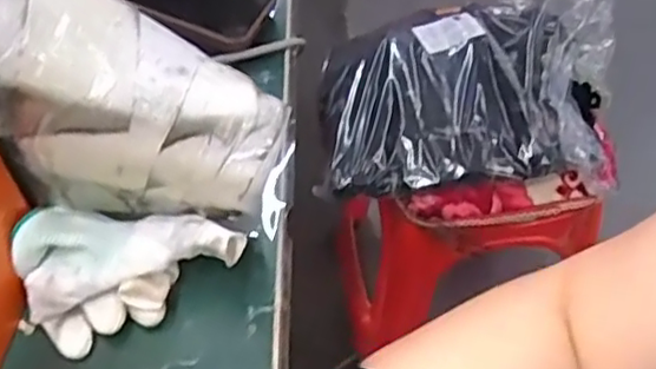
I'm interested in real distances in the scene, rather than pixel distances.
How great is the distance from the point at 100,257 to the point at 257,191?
0.333 ft

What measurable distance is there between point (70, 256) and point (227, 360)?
0.103m

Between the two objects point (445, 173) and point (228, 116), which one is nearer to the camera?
point (228, 116)

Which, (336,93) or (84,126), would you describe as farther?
(336,93)

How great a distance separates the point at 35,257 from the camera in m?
0.397

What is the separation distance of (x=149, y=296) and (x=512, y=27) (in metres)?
0.690

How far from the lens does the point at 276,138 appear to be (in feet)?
1.165

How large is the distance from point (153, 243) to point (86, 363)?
0.073m

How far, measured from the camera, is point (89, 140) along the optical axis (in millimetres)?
354

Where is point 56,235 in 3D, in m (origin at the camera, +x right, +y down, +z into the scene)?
(-0.145, 0.027, 0.396)

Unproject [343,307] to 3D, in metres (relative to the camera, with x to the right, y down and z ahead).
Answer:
(0.026, 0.192, 1.127)

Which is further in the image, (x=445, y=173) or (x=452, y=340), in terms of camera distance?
(x=445, y=173)

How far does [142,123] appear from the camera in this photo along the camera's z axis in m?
0.340

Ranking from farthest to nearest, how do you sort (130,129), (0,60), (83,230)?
(83,230), (130,129), (0,60)

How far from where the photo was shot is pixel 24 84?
0.318m

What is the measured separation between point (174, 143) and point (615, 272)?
216 mm

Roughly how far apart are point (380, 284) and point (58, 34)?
79.7 centimetres

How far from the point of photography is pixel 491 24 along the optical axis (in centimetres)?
91.6

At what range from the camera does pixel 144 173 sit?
36.6 cm

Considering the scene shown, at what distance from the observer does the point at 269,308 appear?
1.378 ft

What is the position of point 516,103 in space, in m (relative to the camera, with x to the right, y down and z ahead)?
(0.233, -0.101, 0.873)

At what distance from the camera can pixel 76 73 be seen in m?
0.322

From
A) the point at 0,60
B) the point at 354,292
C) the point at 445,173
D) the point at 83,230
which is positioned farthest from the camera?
the point at 354,292
